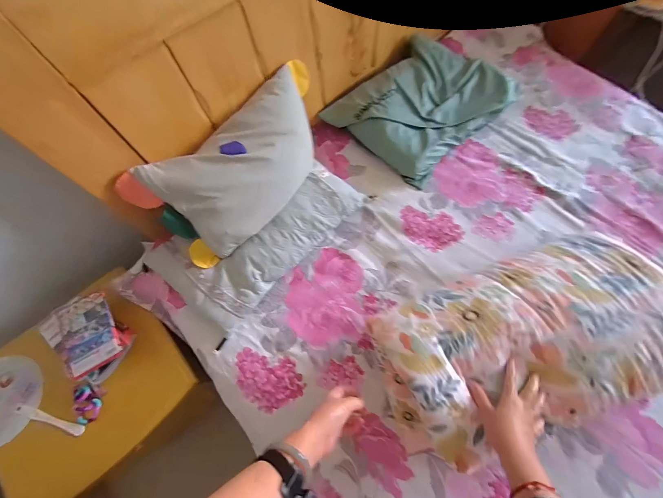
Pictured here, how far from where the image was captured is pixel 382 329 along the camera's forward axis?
0.573 m

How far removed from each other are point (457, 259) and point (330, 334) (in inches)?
14.37

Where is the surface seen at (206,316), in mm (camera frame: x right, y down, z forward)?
(-289, 157, 655)

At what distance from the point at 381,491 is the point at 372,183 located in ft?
2.383

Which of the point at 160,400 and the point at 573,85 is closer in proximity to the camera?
the point at 160,400

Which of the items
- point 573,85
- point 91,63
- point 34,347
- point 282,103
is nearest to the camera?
point 91,63

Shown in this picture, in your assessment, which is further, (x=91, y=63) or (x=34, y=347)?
(x=34, y=347)

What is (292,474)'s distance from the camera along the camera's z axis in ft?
1.193

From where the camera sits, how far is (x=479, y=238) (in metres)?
0.763

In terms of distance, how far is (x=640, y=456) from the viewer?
0.590 metres

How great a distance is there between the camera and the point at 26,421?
24.92 inches

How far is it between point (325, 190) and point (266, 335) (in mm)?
381

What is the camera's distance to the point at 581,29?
0.968m

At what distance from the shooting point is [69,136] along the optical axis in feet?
1.541

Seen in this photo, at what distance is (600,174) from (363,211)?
73.7 cm

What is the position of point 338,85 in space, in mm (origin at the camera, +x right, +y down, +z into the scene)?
(20, -480, 831)

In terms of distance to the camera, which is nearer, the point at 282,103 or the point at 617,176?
the point at 282,103

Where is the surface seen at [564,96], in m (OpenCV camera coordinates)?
(0.745, -0.488, 0.907)

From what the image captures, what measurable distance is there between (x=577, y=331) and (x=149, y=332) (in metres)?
0.917

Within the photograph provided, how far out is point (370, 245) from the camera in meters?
0.771

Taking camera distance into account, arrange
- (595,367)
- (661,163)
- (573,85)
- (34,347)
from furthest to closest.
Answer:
(573,85)
(661,163)
(34,347)
(595,367)

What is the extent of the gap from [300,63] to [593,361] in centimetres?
84.7

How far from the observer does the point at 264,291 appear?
69.0 centimetres
